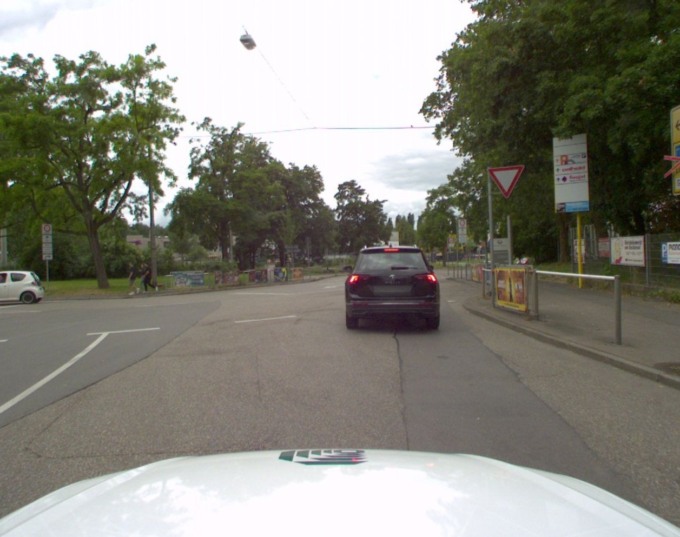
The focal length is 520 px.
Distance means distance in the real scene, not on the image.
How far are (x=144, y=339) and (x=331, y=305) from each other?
6.15 meters

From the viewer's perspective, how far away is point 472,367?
21.9ft

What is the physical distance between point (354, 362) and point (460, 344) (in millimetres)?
2146

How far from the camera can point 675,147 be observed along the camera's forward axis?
36.3ft

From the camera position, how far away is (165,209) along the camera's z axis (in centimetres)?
3505

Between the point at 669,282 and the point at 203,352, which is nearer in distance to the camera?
the point at 203,352

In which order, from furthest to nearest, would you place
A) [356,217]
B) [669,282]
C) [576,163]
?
[356,217], [576,163], [669,282]

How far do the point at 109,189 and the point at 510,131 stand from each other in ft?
76.6

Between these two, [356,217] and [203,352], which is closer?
[203,352]

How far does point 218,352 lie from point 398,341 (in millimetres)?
2849

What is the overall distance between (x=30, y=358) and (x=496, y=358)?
7.03 meters

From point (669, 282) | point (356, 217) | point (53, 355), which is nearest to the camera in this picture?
point (53, 355)

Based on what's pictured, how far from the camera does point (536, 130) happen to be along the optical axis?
20.2 m

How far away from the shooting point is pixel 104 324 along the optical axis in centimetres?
1266

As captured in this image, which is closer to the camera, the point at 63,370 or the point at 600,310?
the point at 63,370

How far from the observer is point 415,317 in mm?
10217

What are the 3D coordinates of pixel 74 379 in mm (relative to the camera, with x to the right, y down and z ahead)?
(-3295, 1361, 6385)

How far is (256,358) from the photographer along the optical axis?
7.39 meters

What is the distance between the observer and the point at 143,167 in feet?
96.1

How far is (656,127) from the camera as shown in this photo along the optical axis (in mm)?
13355

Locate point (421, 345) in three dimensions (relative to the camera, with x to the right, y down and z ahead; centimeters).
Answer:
(124, 118, 826)

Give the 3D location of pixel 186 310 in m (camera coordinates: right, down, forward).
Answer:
(-4.54, 1.19, 15.21)

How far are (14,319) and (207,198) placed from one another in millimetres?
21267
